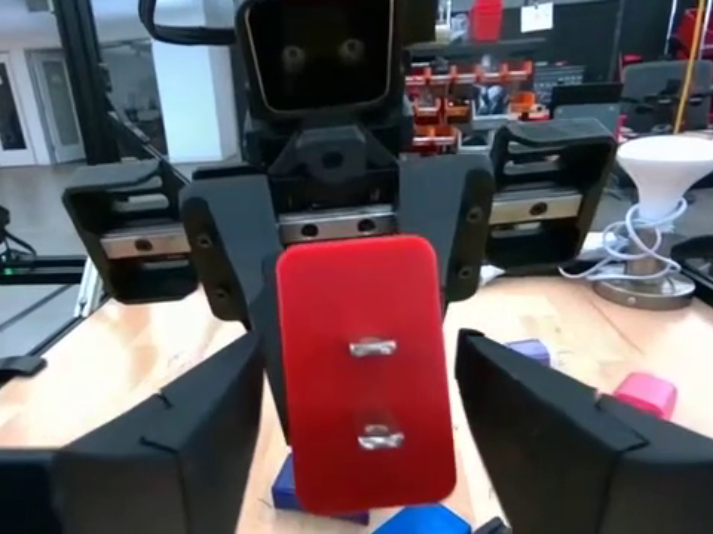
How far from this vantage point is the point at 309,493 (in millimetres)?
81

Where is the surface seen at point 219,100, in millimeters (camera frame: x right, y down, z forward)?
(-1440, -1745, 4896)

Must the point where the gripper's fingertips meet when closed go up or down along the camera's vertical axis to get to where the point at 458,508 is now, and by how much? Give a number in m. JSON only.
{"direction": "down", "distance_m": 0.131}

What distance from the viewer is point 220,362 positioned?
8.4cm

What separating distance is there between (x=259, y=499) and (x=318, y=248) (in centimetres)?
28.0

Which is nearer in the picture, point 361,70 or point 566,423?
point 566,423

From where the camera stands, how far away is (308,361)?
8.1 cm

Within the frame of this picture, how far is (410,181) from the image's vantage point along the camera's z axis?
14.5 cm

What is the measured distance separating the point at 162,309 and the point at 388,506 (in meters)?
0.56

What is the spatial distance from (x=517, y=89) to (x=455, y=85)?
0.842 ft

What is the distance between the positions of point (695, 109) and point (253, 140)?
122.83 inches

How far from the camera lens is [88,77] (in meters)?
0.57

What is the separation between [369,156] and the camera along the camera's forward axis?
0.16 m

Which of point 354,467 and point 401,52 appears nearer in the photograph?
point 354,467

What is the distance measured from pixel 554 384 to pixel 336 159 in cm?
10.8

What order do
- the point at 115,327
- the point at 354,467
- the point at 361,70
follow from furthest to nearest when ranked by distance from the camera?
1. the point at 115,327
2. the point at 361,70
3. the point at 354,467

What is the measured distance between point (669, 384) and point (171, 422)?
1.310 feet

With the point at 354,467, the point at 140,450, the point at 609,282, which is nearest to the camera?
the point at 140,450

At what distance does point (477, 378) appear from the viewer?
95mm

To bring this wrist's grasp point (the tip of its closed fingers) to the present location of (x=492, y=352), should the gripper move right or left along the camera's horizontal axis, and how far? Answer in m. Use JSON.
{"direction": "right", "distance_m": 0.025}

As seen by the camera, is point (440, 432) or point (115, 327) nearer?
point (440, 432)

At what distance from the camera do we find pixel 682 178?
521 mm

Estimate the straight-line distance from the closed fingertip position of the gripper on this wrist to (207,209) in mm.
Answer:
66

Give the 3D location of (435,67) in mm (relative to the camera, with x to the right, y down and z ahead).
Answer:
(336, -860, 2104)

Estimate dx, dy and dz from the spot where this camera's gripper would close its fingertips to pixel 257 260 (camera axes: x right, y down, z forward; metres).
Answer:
(-0.029, -0.021, 0.029)

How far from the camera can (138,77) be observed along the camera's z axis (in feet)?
15.63

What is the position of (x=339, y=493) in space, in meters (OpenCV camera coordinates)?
(-0.003, 0.039, 0.081)
